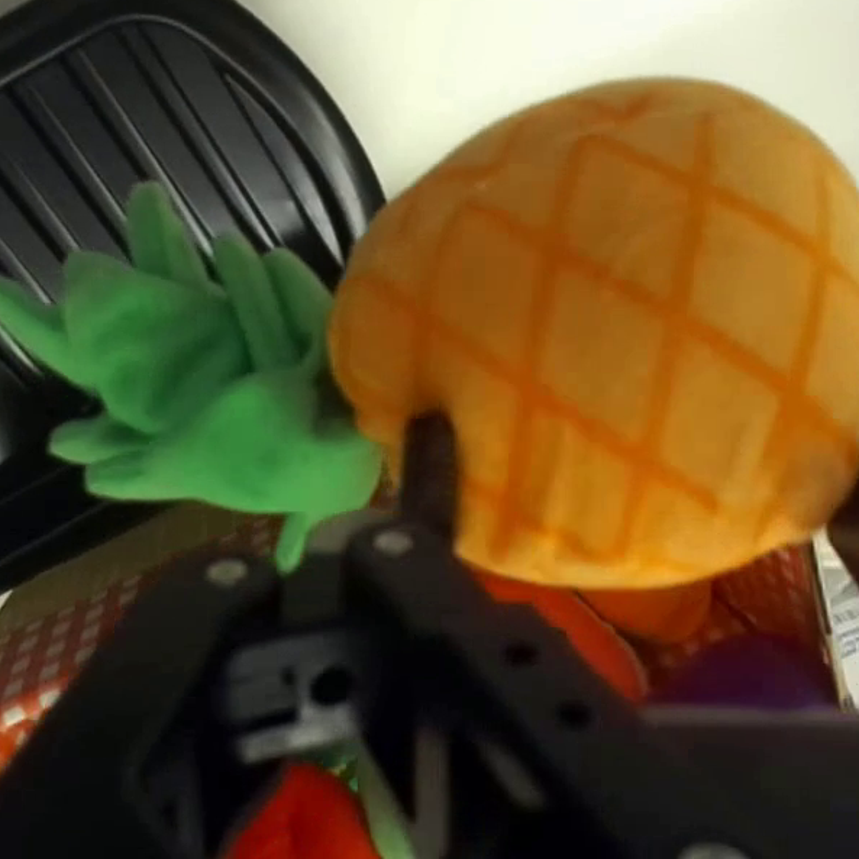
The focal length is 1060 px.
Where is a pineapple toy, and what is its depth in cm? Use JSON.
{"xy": [616, 296], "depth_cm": 14.9}
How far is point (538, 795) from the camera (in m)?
0.081
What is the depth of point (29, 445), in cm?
36.1
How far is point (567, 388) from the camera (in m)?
0.150
